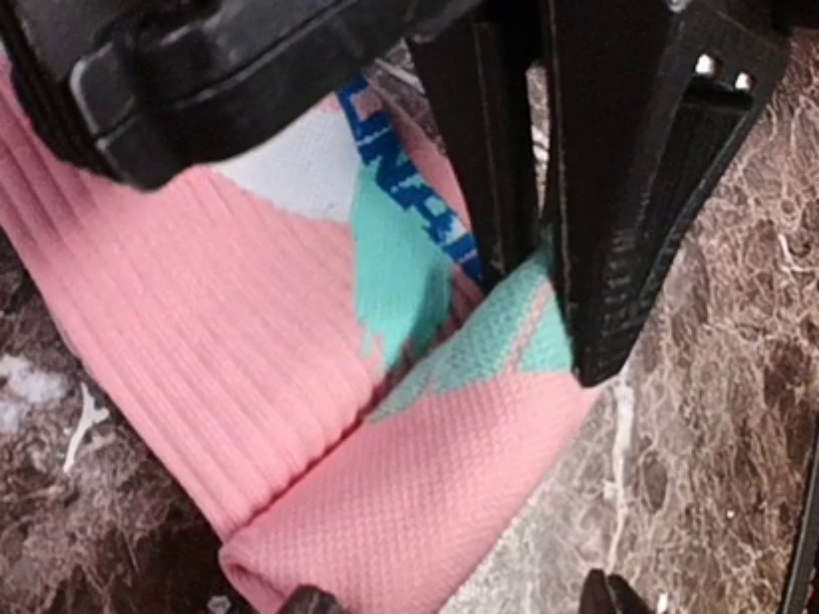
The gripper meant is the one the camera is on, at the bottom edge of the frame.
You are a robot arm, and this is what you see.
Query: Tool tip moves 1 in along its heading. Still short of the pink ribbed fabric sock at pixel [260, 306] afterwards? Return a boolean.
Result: True
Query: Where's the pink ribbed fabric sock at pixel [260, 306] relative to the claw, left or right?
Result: left
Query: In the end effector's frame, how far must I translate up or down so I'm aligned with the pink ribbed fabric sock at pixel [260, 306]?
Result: Up: 0.9 in
